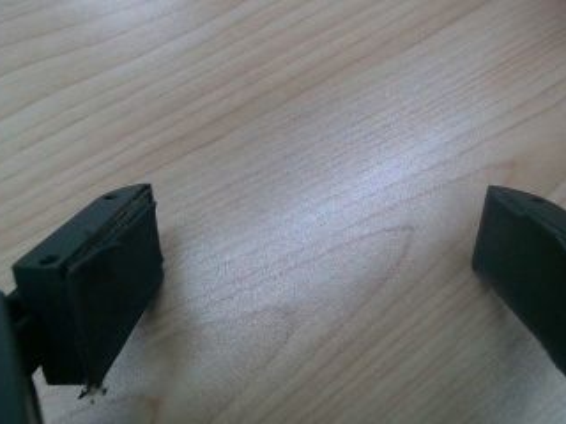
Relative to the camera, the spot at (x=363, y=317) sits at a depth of 10 cm.
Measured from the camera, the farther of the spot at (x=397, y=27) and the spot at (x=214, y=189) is the spot at (x=397, y=27).
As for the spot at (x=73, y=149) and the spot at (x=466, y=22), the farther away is the spot at (x=466, y=22).
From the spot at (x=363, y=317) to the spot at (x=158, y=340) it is 5 cm.
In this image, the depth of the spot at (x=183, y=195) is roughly 11 cm.
